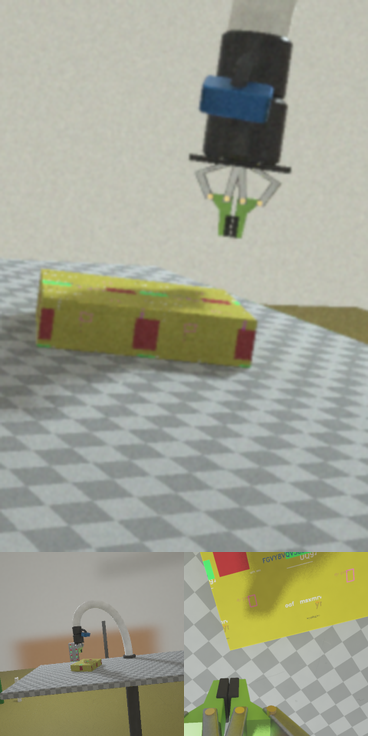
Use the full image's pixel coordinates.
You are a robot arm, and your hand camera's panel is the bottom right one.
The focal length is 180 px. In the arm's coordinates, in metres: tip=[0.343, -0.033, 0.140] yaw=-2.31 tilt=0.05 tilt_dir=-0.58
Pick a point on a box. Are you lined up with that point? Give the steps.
Box: pixel (295, 586)
Spot straight below the gripper: (235, 648)
Offset right in the image ≈ 0.052 m
Offset up in the image ≈ 0.063 m
Image right, in the arm's axes = (cos(yaw), sin(yaw)) = (cos(-2.31), sin(-2.31)) = (-0.674, -0.739)
Image up, in the arm's axes = (-sin(yaw), cos(yaw)) = (0.739, -0.674)
Move = offset right · image right + offset up · image up = 0.052 · (-0.674, -0.739) + 0.063 · (0.739, -0.674) = (0.012, -0.081) m
Target = tip + move = (0.343, -0.033) + (0.012, -0.081) = (0.355, -0.114) m
Distance to move = √(0.012² + (-0.081)²) = 0.082 m
Lined up (within 0.02 m)? 0.082 ≥ 0.02, so no
